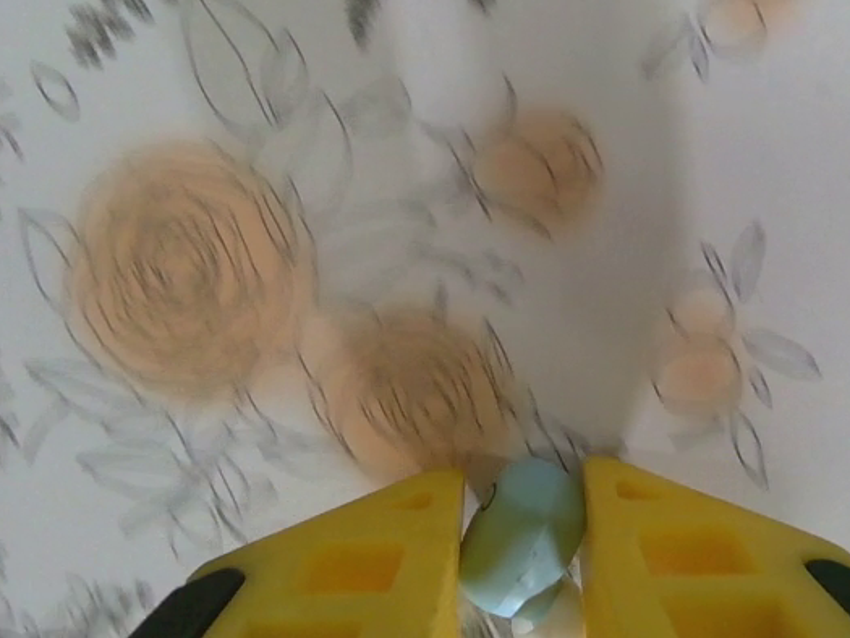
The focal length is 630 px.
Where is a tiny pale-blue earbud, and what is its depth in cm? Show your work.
Pixel: (520, 535)
Edges: (487, 610), (558, 467)
Span in pixels = √((558 - 487)² + (610 - 467)²) = 160 px
Physical span ≈ 2.1 cm
Depth = focal length · physical span / span in pixels = 630 · 2.1 / 160 = 8.3 cm
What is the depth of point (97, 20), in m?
0.100
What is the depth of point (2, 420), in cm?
10.3
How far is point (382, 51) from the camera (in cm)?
9.6
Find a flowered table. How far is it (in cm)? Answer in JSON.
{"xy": [833, 110], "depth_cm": 9.1}
